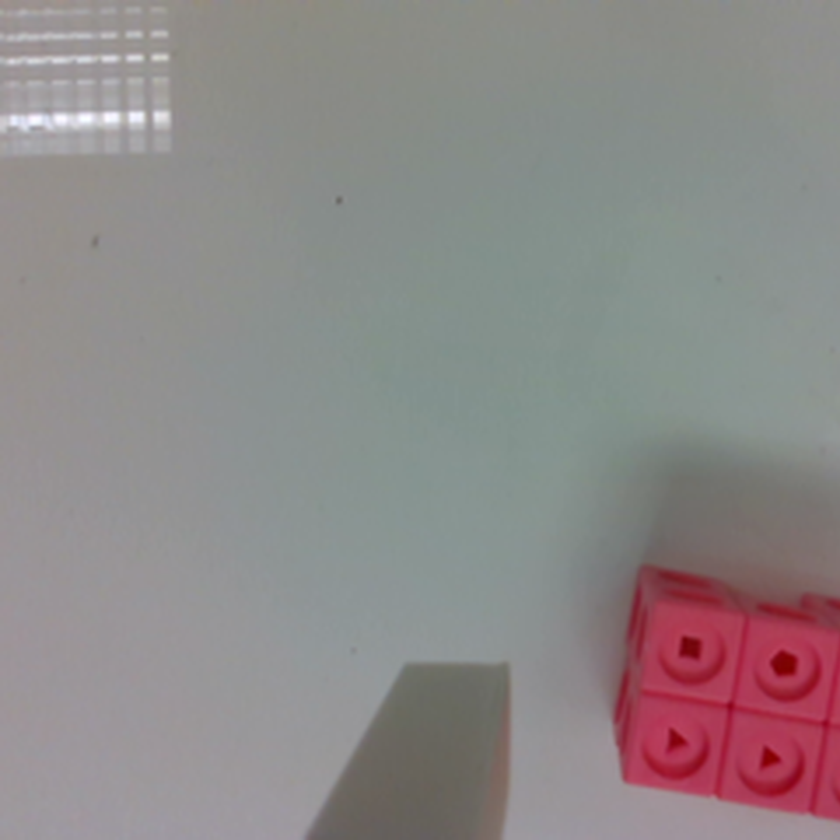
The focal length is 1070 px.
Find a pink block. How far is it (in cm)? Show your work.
Location: (771, 757)
Edges: (725, 753), (818, 770)
Span in the image = sqrt((818 - 725)^2 + (770 - 753)^2) = 95 px
Physical span: about 1.9 cm
Distance from the camera = focal length * physical span / span in the image = 1070 * 1.9 / 95 = 21.4 cm
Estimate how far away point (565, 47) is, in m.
0.252
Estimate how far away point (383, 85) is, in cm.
25.3
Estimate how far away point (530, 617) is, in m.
0.257
